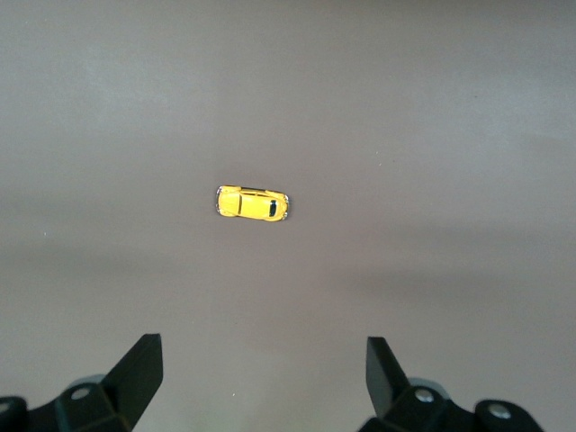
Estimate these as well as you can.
Where in the image do you see the yellow beetle car, and how far from the camera (in mm)?
(x=252, y=203), 521 millimetres
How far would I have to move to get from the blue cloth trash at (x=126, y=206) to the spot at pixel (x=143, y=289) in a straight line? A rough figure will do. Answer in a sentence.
I can't tell, because I don't see any blue cloth trash.
How far does the spot at pixel (x=328, y=411) lie from the point of view of this shot? A rough figure will do. Tell me briefly.
About 629 millimetres.
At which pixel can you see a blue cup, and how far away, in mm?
I don't see a blue cup.
